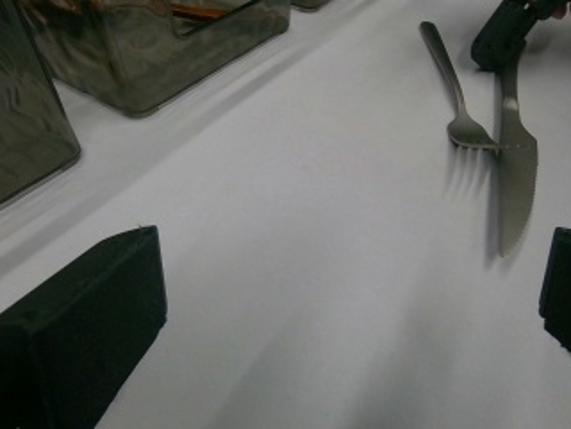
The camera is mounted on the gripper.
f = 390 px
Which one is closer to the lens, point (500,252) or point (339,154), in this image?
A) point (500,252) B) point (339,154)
A)
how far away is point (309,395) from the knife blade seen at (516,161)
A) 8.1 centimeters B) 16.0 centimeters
B)
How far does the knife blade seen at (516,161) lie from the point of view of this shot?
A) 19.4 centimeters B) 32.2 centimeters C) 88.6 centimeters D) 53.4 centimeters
A)
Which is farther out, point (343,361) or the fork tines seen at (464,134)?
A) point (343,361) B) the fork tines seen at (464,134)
B)
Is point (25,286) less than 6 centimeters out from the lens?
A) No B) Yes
A)
